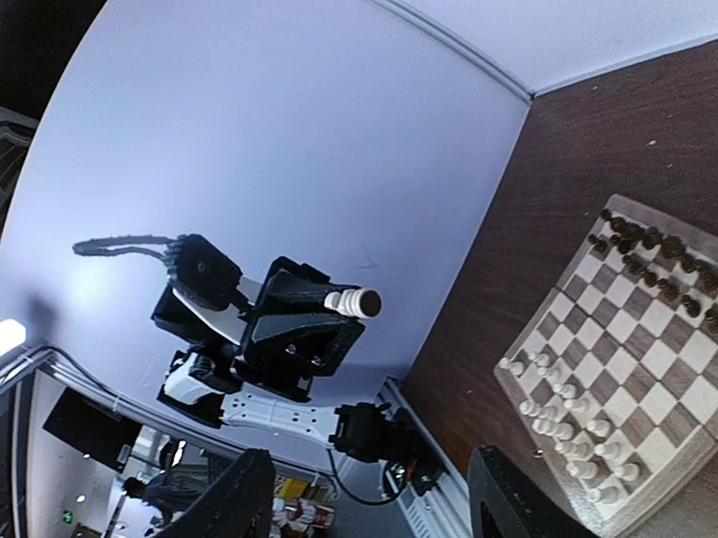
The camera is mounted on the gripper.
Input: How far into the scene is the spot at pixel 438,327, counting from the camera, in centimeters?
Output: About 72.2 cm
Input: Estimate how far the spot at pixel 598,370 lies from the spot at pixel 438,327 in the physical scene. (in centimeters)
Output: About 40.1 cm
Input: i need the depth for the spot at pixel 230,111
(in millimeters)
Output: About 649 mm
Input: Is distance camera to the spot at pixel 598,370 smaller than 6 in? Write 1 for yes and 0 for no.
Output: 0
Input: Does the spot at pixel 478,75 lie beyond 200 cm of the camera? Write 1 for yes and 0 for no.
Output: 0
